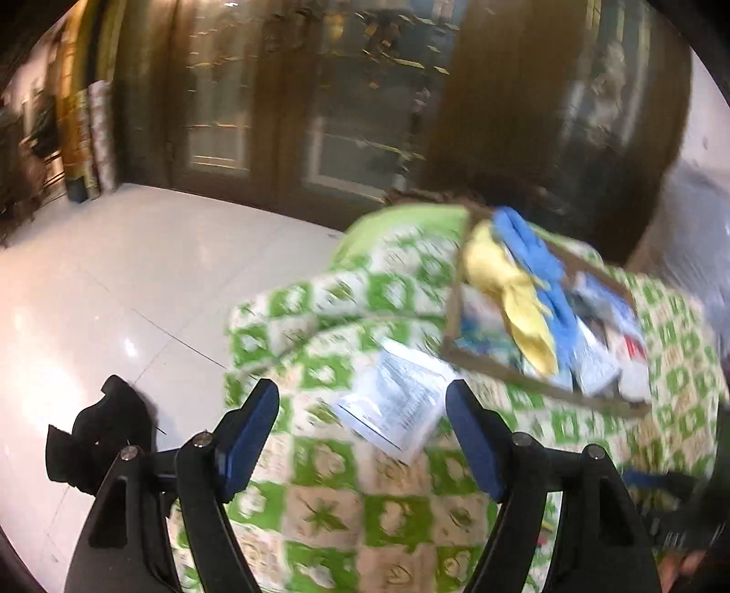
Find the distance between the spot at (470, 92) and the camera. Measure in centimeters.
69.2
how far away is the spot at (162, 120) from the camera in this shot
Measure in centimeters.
102.3
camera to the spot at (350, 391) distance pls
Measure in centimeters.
19.5
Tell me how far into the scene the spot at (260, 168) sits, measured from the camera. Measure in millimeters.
1129
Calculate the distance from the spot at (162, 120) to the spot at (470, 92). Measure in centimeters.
157.9
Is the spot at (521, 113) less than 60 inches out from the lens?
Yes.
